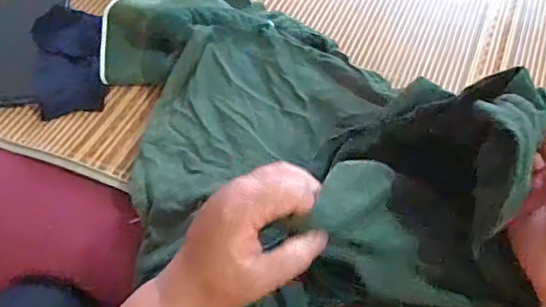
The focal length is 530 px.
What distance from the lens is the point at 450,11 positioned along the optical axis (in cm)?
63.7

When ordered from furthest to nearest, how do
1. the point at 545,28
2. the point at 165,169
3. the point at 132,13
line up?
the point at 545,28
the point at 132,13
the point at 165,169

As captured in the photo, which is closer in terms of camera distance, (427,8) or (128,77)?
(128,77)

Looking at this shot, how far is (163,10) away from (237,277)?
31.1 centimetres

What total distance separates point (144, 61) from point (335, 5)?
242mm

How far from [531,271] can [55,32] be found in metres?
0.515

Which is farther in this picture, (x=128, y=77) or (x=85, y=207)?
(x=128, y=77)

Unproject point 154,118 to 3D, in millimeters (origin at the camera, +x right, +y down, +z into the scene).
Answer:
(-109, -35, 531)

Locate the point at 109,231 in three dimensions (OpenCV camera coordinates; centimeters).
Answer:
(-13.7, 6.6, 49.3)

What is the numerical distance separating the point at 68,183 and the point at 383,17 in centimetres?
39.6

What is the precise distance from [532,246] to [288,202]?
0.588ft

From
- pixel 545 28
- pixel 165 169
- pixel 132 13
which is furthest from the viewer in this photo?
pixel 545 28

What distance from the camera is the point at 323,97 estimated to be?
21.49 inches

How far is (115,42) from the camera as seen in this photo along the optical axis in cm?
56.0

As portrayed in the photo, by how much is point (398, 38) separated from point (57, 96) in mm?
379

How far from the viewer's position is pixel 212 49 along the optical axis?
559mm

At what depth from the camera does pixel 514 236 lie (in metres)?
0.387

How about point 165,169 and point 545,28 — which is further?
point 545,28

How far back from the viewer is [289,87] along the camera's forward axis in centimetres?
55.2

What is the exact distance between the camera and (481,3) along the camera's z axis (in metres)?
0.635

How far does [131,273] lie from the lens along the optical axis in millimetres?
474

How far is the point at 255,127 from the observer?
53.7 centimetres

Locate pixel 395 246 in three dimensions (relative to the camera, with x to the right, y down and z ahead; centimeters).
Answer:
(9.3, 6.9, 39.6)
